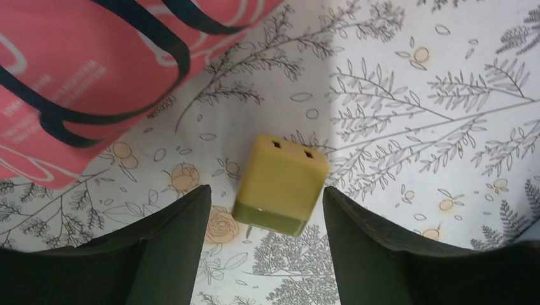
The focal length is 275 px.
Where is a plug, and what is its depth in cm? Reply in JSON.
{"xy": [280, 184], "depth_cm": 13.6}
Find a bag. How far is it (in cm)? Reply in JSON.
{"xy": [76, 71], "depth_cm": 7.7}
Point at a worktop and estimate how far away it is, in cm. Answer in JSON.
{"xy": [414, 95], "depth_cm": 14.7}
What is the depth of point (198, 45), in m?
0.09
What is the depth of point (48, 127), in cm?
9.1
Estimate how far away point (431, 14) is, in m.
0.13
